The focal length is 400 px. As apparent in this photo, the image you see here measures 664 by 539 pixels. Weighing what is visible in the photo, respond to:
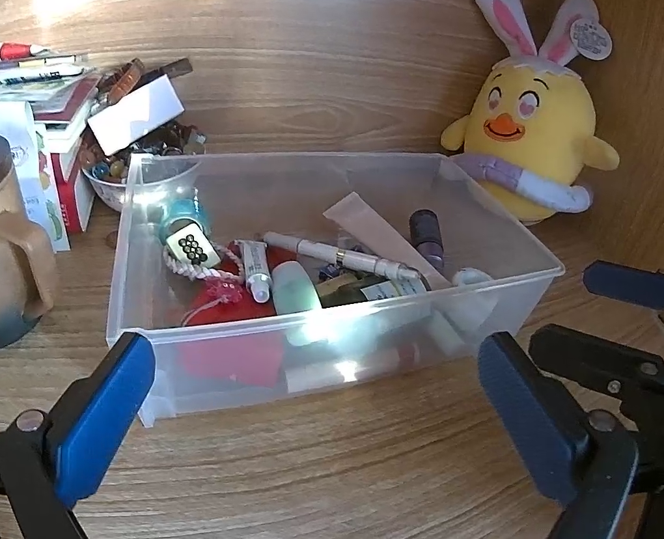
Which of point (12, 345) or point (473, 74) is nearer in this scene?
point (12, 345)

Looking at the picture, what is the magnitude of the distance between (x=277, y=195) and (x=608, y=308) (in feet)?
1.07

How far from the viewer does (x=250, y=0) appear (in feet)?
0.96

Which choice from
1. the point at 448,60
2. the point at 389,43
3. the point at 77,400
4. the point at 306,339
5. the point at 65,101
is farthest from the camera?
the point at 448,60

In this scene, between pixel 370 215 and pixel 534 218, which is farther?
pixel 534 218

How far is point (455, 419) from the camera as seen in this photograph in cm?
22.1

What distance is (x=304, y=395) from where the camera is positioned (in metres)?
0.22

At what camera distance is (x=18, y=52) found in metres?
0.22

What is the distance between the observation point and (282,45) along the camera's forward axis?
1.086 feet

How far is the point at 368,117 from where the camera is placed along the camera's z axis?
0.41 meters

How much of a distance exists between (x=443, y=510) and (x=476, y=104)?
396 millimetres

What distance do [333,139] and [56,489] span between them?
1.348ft

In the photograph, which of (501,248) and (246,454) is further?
(501,248)

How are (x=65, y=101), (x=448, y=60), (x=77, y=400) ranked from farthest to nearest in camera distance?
1. (x=448, y=60)
2. (x=65, y=101)
3. (x=77, y=400)

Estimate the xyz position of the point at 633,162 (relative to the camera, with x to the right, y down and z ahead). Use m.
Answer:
(0.326, -0.103, 0.329)

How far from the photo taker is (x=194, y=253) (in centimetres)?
25.6

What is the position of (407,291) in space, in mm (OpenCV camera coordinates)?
(44, 13, 233)

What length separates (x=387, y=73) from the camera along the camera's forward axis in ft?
1.26

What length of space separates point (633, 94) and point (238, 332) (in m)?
0.44

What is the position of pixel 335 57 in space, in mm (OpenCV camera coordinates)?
(5, -208, 356)

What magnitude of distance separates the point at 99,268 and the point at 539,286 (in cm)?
30.8

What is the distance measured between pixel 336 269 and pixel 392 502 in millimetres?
165

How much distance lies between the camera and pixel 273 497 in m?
0.17
